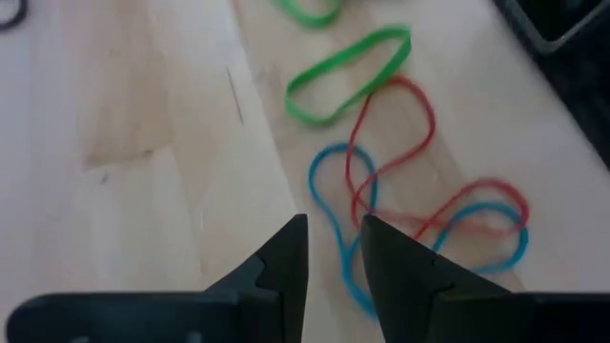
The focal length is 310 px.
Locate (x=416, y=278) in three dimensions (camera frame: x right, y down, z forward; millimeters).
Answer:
(23, 22, 64)

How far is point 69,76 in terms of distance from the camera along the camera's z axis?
0.159 metres

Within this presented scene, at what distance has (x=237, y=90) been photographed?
0.155m

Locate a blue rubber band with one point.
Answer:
[333, 206]

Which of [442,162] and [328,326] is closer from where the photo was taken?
[328,326]

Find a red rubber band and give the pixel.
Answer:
[408, 154]

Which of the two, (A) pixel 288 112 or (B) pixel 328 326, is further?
(A) pixel 288 112

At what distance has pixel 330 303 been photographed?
12.5 cm

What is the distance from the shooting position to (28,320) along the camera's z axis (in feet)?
0.117

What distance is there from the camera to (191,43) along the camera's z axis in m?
0.165

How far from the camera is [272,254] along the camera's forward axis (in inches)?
2.93

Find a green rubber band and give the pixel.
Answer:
(348, 70)

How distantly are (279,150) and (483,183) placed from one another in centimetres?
9.4

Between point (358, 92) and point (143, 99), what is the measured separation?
0.108 meters

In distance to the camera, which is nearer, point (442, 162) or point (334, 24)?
point (442, 162)

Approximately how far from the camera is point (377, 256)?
8.7 centimetres

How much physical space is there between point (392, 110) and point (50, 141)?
16.7 centimetres

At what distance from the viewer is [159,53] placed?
0.533 ft

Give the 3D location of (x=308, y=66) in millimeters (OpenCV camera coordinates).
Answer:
(0, -56, 159)

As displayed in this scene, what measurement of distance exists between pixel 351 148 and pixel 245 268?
3.56 inches
